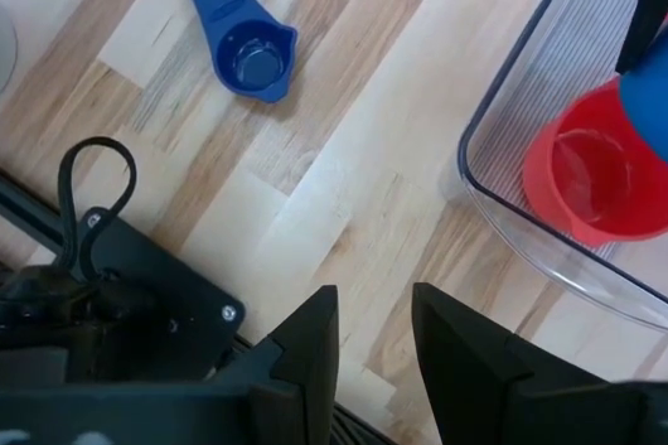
- Which side of the photo, bottom or top, should a crop start from so that the dark blue measuring cup seen at column 252, row 43 disappears before the red cup seen at column 608, row 194?
A: top
B: bottom
- A
- Would a small leftward step of the gripper, as seen by the wrist camera, shrink its side-to-side gap to the dark blue measuring cup seen at column 252, row 43?
A: no
B: yes
- B
- Scanning the gripper left-to-right across the camera view, does it line up with the dark blue measuring cup seen at column 252, row 43 before or after crossing where it is now?
A: before
B: after
- A
- If someone said the camera shows the red cup seen at column 608, row 194 on the gripper's right, would you agree or disagree?
A: disagree
B: agree
- B
